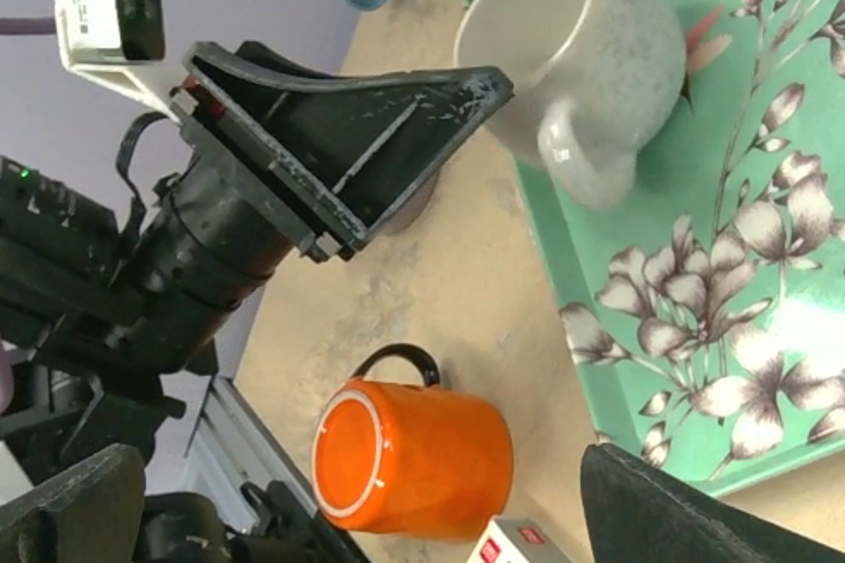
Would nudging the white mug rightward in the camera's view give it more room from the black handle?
Yes
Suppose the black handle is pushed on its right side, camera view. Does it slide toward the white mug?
No
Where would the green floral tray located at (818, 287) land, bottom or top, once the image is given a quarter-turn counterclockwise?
Top
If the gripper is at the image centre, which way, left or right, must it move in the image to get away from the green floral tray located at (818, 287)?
Left
